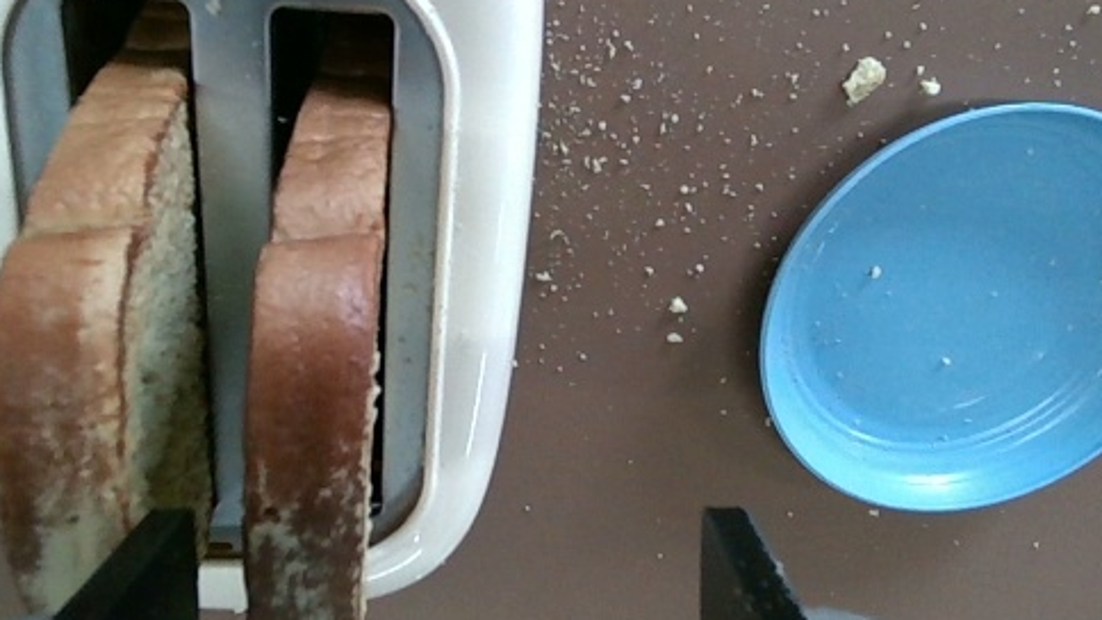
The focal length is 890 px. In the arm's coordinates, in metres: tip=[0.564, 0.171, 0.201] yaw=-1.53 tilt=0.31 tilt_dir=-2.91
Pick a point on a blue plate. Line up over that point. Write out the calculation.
Blue plate: pixel (987, 306)
Where the gripper would land: (450, 387)
Error right in the picture ≈ 0.239 m
Error up in the picture ≈ -0.080 m (measured in the arm's xy plane; from this camera angle, the point appears above the landing spot)
Picture right, in the arm's axes = (cos(yaw), sin(yaw)) = (cos(-1.53), sin(-1.53)) = (0.041, -0.999)
Picture up, in the arm's axes = (-sin(yaw), cos(yaw)) = (0.999, 0.041)
Move = error right × picture right + error up × picture up = 0.239 × (0.041, -0.999) + (-0.080) × (0.999, 0.041) = (-0.070, -0.242) m
New position = tip + move = (0.564, 0.171) + (-0.070, -0.242) = (0.494, -0.071) m
Length of the move = √((-0.070)² + (-0.242)²) = 0.252 m
Lined up to begin with (within 0.02 m)? 0.252 ≥ 0.02, so no
